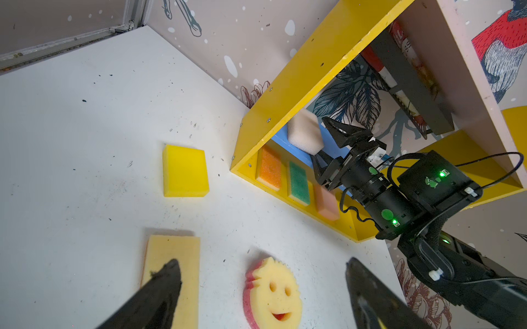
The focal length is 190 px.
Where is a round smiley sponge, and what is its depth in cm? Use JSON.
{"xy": [271, 294], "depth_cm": 30.1}
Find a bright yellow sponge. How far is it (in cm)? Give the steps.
Pixel: (185, 178)
Endpoints: (185, 147), (186, 196)
Size in the image = √((186 − 185)² + (196 − 147)²) = 49 px
Real size ≈ 8.7 cm
Distance = focal length × real size ÷ size in the image = 190 × 8.7 ÷ 49 = 33.7 cm
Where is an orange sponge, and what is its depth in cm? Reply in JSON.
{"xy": [269, 163], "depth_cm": 48.5}
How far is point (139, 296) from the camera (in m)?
0.069
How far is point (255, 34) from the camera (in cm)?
53.5
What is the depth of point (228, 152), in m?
0.458
